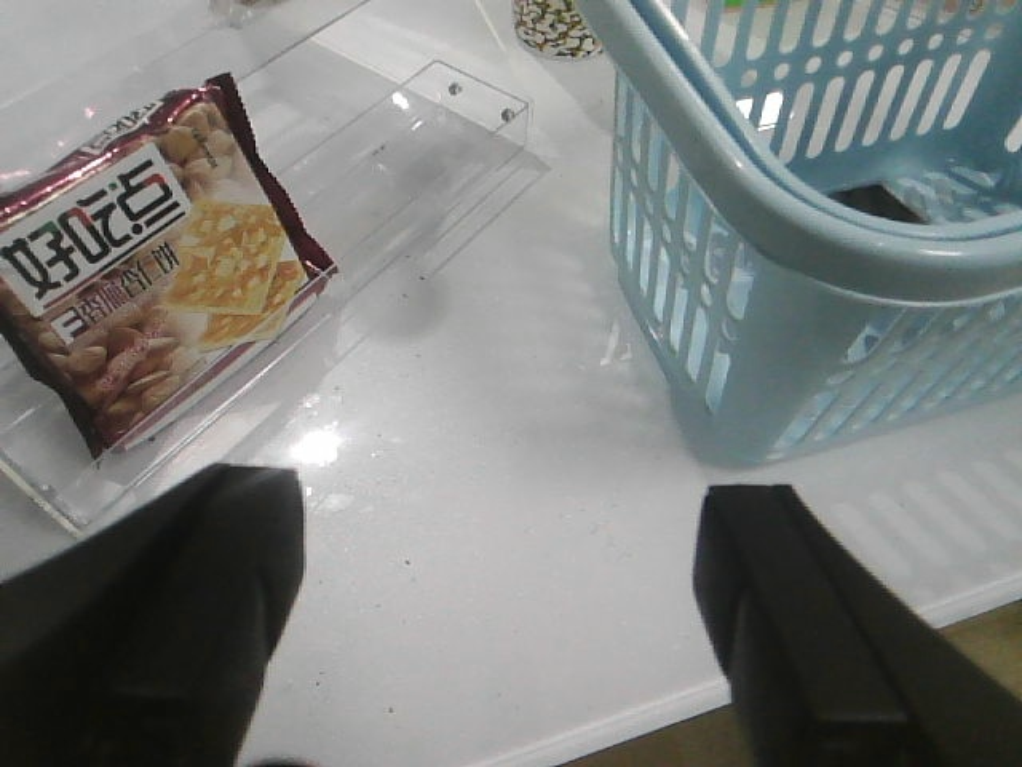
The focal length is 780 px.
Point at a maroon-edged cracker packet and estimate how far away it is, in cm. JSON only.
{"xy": [162, 256], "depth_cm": 34.3}
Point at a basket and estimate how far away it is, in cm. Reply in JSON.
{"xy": [807, 256], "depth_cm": 22.3}
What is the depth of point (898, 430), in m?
0.391
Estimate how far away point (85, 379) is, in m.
0.335
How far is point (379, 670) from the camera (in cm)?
32.2
